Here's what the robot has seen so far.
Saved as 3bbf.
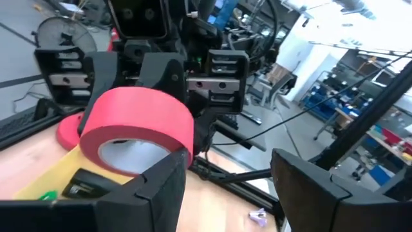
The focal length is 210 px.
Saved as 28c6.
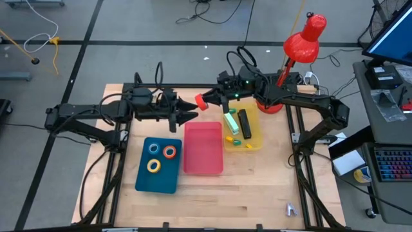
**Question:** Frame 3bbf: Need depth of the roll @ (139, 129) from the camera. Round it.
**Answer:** The range from the camera to the roll @ (139, 129) is 0.1m.

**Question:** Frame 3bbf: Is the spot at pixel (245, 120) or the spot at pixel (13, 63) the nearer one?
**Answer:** In the depth comparison of the spot at pixel (245, 120) and the spot at pixel (13, 63), the closer one is the spot at pixel (245, 120).

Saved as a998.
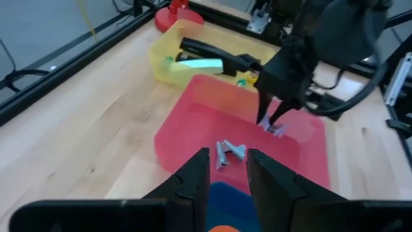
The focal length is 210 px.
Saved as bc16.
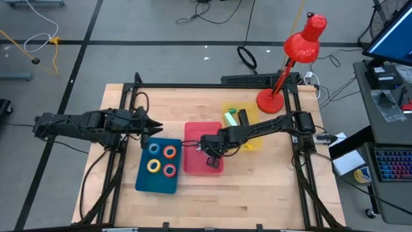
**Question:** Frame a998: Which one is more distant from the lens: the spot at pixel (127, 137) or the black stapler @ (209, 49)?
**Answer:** Of the spot at pixel (127, 137) and the black stapler @ (209, 49), the one sitting further away is the black stapler @ (209, 49).

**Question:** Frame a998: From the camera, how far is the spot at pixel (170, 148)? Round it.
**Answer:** Judging by eye, the spot at pixel (170, 148) is 0.4m from the camera.

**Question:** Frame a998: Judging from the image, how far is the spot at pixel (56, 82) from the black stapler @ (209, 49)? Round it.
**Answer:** In the real scene, the spot at pixel (56, 82) and the black stapler @ (209, 49) are separated by 0.3m, point to point.

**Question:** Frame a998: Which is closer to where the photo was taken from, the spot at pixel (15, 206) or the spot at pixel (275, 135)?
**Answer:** Of the spot at pixel (275, 135) and the spot at pixel (15, 206), the one nearer the lens is the spot at pixel (15, 206).

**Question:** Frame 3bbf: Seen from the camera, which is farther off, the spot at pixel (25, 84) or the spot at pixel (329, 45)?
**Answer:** Seen from the camera, of the spot at pixel (25, 84) and the spot at pixel (329, 45) the further one is the spot at pixel (329, 45).

